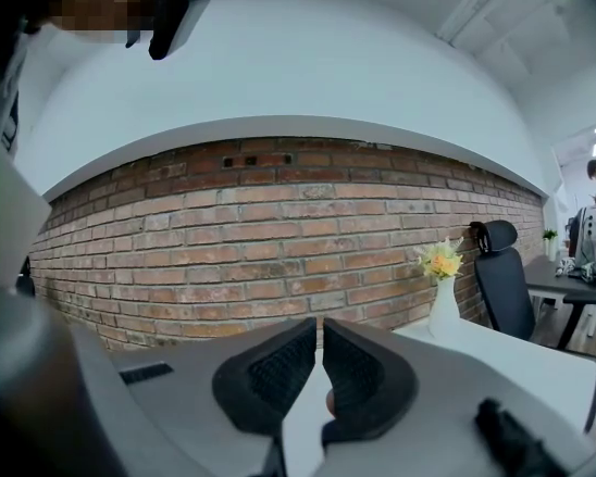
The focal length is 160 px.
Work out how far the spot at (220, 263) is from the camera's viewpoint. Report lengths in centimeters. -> about 49.0 centimeters
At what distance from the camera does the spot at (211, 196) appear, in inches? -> about 19.7 inches
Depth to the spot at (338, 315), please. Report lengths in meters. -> about 0.495 meters
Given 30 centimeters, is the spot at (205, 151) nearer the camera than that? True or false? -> false
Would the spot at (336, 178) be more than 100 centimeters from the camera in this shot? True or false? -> false
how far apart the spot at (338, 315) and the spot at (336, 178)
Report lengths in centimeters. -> about 45.8 centimeters
